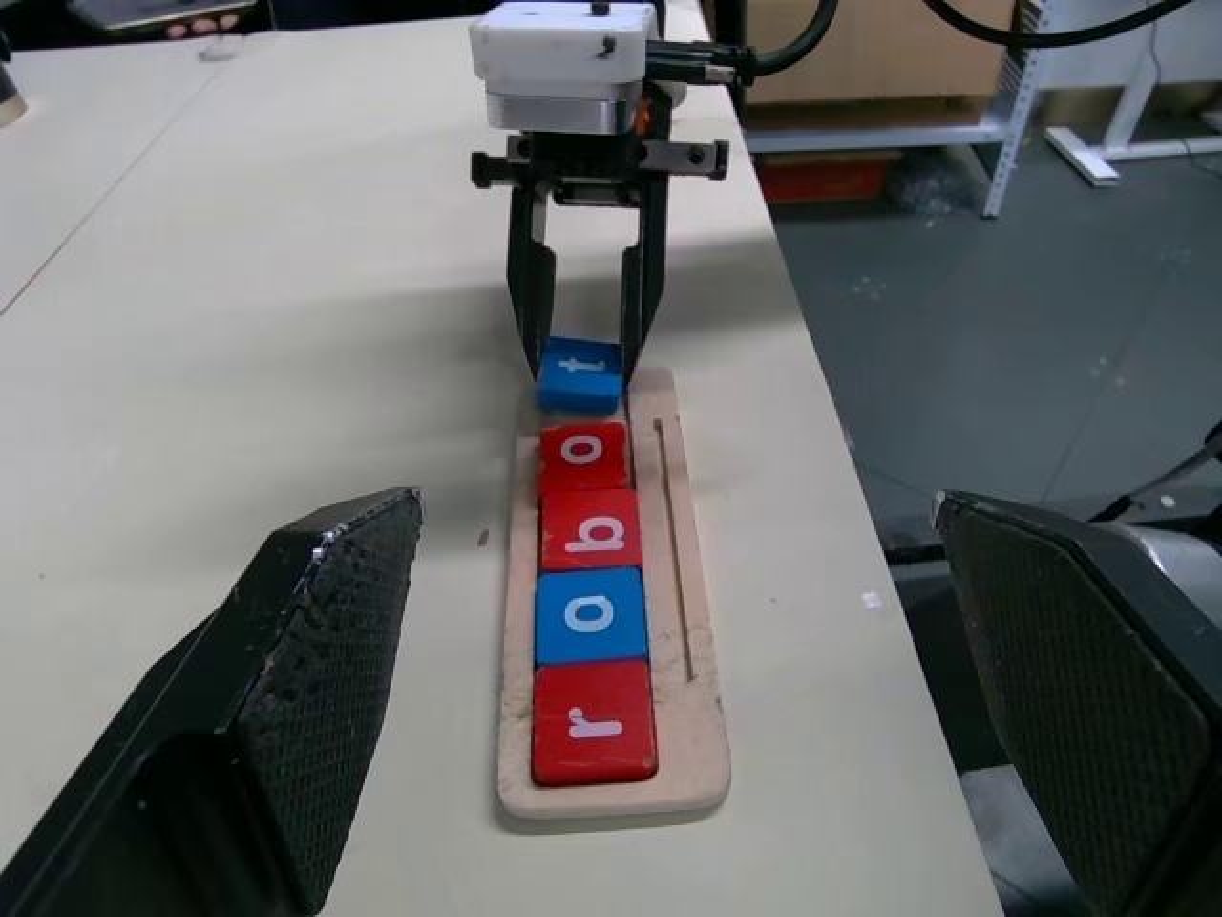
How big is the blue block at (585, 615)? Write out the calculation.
True size ≈ 3.2 cm
Opposite edges: (536, 619), (645, 611)
Apparent size = √((645 - 536)² + (619 - 611)²) = 109 px
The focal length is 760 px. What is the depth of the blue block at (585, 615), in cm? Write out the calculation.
Depth = focal length · true size / apparent size = 760 · 3.2 / 109 = 22.3 cm
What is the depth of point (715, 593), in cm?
23.5
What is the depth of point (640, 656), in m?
0.21
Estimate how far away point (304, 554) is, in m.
0.07
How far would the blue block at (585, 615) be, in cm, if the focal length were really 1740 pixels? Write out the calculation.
Depth = focal length · true size / apparent size = 1740 · 3.2 / 109 = 51.1 cm
